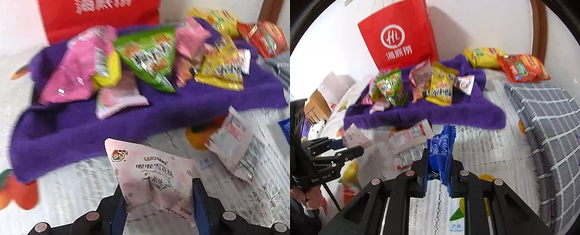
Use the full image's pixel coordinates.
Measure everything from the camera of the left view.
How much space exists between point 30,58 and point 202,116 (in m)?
0.368

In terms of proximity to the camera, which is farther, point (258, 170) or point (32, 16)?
point (32, 16)

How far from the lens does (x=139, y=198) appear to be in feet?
0.335

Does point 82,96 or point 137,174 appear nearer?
point 137,174

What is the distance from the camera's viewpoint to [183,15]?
1.463 feet

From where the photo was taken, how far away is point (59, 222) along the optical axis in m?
0.124

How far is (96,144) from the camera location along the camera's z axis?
156mm

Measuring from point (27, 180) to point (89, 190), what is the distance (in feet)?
0.226

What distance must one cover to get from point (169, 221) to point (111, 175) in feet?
0.220

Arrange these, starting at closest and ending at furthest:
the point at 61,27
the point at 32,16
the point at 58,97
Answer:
the point at 58,97 < the point at 61,27 < the point at 32,16

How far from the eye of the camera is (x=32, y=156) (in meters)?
0.136

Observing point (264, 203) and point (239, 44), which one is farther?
point (239, 44)

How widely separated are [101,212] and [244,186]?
0.143 m

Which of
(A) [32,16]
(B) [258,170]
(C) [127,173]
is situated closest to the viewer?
(C) [127,173]

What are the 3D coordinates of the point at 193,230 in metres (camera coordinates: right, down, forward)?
(0.040, 0.095, 0.124)

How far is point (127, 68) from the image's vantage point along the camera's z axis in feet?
0.657

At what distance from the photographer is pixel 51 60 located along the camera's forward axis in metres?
0.253

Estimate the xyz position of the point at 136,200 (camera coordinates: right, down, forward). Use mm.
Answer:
(-6, 51, 101)

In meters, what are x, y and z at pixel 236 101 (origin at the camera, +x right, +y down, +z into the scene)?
(0.109, -0.022, 0.192)

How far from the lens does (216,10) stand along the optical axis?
1.226ft

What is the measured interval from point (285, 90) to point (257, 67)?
9.4cm

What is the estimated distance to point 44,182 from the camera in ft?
0.482

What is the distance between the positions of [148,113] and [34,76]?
168mm
